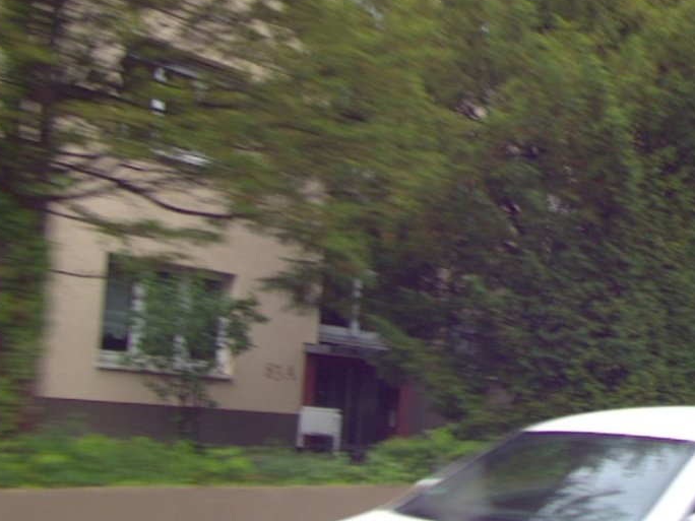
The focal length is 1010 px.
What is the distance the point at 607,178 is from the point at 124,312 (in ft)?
22.4

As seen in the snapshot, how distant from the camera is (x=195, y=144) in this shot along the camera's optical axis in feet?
19.3

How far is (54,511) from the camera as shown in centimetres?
578

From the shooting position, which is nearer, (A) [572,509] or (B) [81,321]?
(A) [572,509]

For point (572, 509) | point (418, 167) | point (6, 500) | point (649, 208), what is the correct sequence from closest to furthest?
point (572, 509) → point (6, 500) → point (418, 167) → point (649, 208)

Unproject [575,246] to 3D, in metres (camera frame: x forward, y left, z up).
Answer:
(8.48, -1.95, 0.12)

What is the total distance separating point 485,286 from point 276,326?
6038mm

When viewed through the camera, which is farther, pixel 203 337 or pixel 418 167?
pixel 203 337

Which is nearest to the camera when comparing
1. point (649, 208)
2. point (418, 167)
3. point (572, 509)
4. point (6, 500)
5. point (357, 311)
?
point (572, 509)

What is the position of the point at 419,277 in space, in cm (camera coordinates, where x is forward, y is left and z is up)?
(1012, -74, -16)

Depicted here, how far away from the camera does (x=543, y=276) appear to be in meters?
8.74

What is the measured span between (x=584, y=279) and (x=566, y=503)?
3.66 metres

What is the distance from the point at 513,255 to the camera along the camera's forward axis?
890 cm

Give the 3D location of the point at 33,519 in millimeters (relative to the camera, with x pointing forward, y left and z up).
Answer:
(5728, 1720, -1388)

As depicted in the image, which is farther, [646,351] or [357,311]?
[357,311]

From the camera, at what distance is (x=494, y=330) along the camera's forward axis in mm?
8939

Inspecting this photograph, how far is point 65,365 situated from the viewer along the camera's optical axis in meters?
13.0

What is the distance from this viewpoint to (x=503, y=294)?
8.73 metres

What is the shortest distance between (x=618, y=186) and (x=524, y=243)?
3.31ft

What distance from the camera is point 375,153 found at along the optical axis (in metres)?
6.66

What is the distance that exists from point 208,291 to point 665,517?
10511 millimetres

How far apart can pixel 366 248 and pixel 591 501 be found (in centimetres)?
419

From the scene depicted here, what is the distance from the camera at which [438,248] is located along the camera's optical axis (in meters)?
9.00
